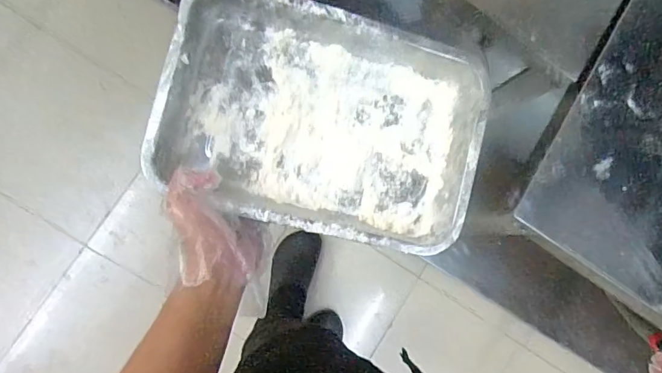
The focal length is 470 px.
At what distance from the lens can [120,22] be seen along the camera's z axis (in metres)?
1.607

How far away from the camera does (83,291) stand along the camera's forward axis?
1.309m

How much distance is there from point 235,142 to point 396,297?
3.196 ft

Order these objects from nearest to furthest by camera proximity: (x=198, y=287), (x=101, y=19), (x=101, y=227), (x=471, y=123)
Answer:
1. (x=198, y=287)
2. (x=471, y=123)
3. (x=101, y=227)
4. (x=101, y=19)

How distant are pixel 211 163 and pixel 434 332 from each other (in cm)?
107.3

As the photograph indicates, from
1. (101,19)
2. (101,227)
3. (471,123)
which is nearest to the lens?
(471,123)

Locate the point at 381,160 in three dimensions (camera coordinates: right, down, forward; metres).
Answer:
(0.056, -0.027, 0.512)

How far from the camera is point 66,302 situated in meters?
1.298

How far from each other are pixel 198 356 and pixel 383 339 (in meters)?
1.027

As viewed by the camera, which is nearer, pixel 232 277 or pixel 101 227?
pixel 232 277

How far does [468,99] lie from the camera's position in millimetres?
502

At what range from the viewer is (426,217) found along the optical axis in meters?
0.511

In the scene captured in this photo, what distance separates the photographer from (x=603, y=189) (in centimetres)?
52.9

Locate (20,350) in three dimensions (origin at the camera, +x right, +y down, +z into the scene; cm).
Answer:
(-78.1, 41.8, 124.1)

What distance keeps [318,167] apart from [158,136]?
15.7 cm

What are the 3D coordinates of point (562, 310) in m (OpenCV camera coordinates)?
(0.669, 0.359, 1.306)

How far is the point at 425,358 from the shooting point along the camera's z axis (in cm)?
135.2

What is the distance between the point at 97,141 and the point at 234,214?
1.342 m

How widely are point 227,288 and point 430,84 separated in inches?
11.98

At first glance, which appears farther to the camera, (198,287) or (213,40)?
(213,40)

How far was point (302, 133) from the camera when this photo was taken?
0.499 meters

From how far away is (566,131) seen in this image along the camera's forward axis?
0.525 m
